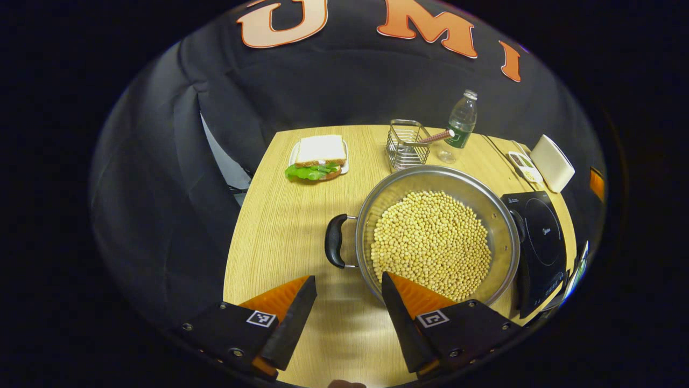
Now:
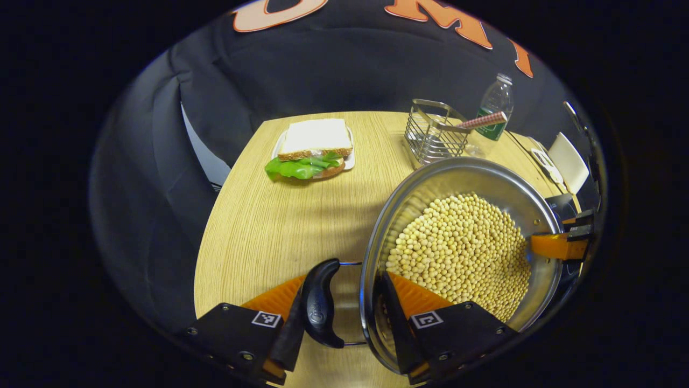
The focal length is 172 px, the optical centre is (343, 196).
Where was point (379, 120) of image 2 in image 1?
[370, 133]
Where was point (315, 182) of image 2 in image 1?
[321, 182]
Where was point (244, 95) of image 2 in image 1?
[255, 106]
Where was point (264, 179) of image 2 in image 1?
[283, 180]
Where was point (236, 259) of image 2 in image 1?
[265, 235]
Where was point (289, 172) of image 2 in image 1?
[304, 175]
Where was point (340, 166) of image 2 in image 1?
[338, 171]
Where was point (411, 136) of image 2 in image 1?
[391, 147]
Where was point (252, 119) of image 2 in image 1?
[262, 127]
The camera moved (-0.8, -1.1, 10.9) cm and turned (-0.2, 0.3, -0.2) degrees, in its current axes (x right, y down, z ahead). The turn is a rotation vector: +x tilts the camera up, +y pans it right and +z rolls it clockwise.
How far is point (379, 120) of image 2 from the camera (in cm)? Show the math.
In image 1: (370, 133)
Lens distortion: too large to triangulate
Estimated depth ≈ 35.4 cm
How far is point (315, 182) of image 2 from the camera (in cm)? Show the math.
In image 1: (321, 182)
Lens distortion: small
Corrected for the turn = (321, 182) rotated by (0.2, -0.3, 0.2) degrees = (320, 181)
Disparity in x = 320 − 315 = 5 px, too small to triangulate
Estimated depth ≈ 24.5 cm
